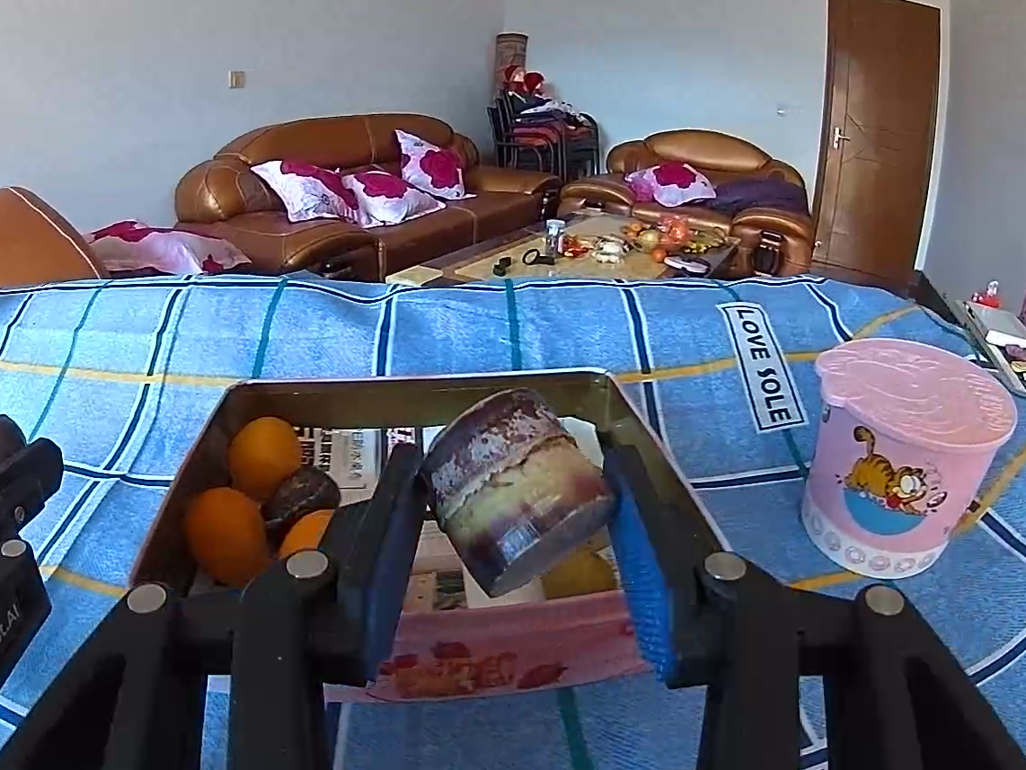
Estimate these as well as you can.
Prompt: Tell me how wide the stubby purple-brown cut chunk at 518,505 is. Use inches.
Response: 1.2 inches

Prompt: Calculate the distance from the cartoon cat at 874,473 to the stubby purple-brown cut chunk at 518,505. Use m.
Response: 0.176 meters

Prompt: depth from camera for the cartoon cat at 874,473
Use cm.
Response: 18.3 centimeters

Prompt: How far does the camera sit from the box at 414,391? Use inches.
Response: 10.9 inches

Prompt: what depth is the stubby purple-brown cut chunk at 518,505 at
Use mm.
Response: 92 millimeters

